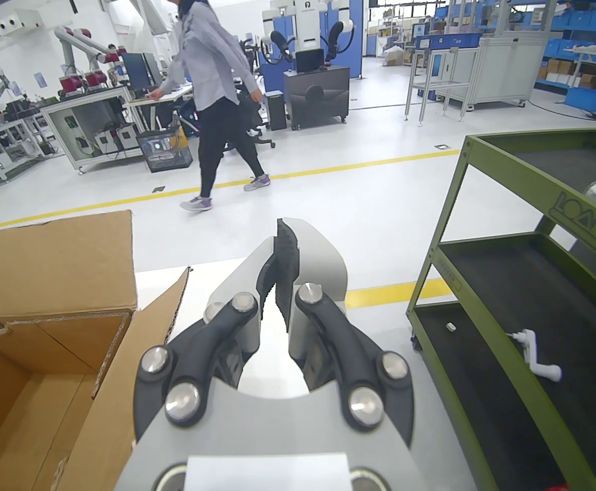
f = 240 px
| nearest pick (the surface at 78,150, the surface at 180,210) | surface at 180,210 |
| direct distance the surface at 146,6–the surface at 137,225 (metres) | 4.80 |
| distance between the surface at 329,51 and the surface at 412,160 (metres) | 1.78 |
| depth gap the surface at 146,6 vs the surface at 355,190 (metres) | 1.81 |
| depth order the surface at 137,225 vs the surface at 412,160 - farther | surface at 412,160 |
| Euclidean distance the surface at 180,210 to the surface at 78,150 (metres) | 2.31 |
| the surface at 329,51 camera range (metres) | 2.82 |
